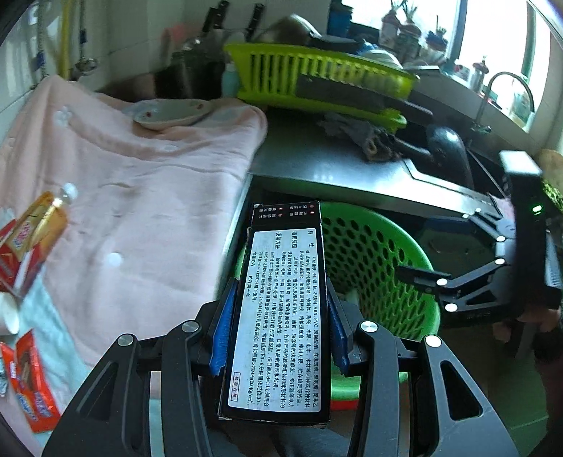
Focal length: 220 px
Query: Tell me how far into the scene point (x=330, y=343) sits, measured from the camera. Answer in inches. Leave out the unit.
Result: 3.2
Query: how far away is the black printed box seen at (x=285, y=312) from the camera in this shot
Answer in inches. Leave out the unit.
Result: 3.6
Query: Checking: how far is point (x=188, y=79) from my camera right now? Answer in inches. Leave out the unit.
Result: 19.5
Query: Out of point (x=337, y=114) and the pink towel seen at (x=132, y=196), which is closer in?
Result: pink towel seen at (x=132, y=196)
Query: Need depth of point (x=265, y=54) from the camera. Answer in inches. Leave out the unit.
Result: 13.5
